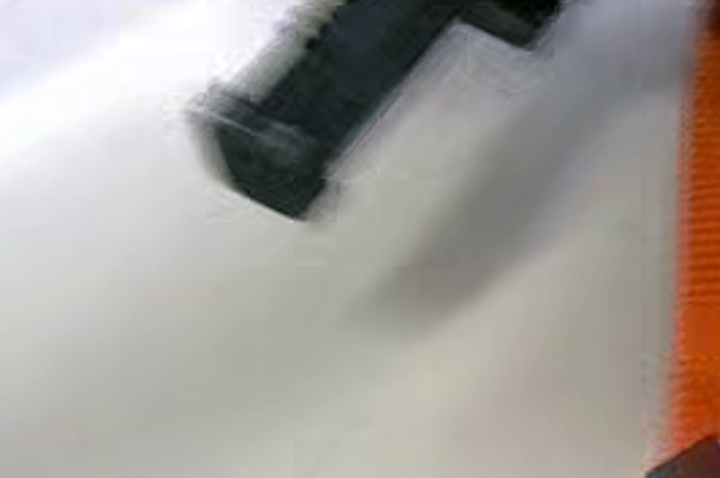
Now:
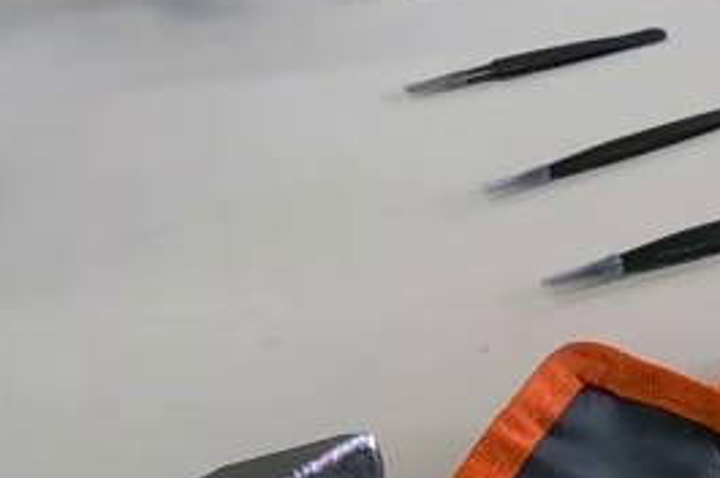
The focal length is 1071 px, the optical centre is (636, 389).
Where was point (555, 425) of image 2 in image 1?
out of view
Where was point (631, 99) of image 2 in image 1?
out of view
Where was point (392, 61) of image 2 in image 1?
out of view
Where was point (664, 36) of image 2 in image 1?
out of view
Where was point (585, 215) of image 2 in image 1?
out of view
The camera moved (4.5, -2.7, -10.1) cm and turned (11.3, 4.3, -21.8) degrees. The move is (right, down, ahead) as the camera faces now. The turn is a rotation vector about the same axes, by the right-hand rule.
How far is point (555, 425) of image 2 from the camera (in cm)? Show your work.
In image 1: out of view, so can't triangulate
Depth ≈ 25.0 cm
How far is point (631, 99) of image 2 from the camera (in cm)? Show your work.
In image 1: out of view, so can't triangulate
Depth ≈ 38.6 cm
